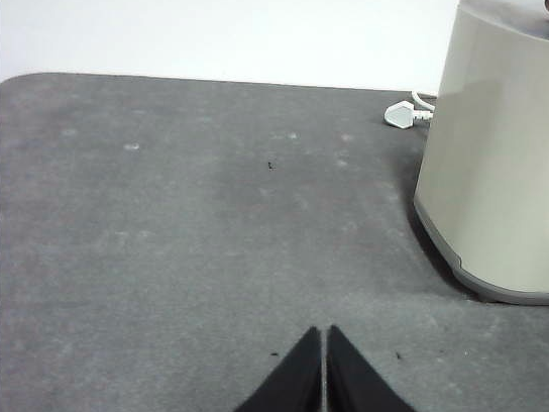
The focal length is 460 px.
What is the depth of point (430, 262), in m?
0.359
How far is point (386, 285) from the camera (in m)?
0.331
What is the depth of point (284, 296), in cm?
31.2
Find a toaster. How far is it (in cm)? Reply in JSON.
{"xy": [526, 200], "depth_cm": 26.8}
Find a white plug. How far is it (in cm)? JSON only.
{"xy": [401, 114], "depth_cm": 60.2}
